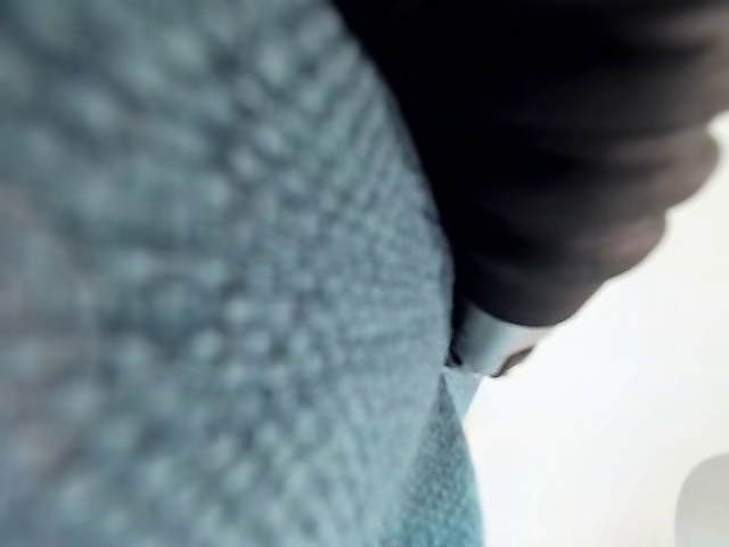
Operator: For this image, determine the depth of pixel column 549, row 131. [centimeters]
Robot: 6.2 cm
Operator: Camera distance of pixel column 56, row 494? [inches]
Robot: 1.2 in
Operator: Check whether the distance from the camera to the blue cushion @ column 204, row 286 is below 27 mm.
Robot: no
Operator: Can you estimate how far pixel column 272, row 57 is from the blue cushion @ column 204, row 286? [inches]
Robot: 1.0 in
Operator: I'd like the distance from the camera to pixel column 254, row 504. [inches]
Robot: 1.5 in
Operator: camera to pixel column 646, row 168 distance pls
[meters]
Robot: 0.066 m
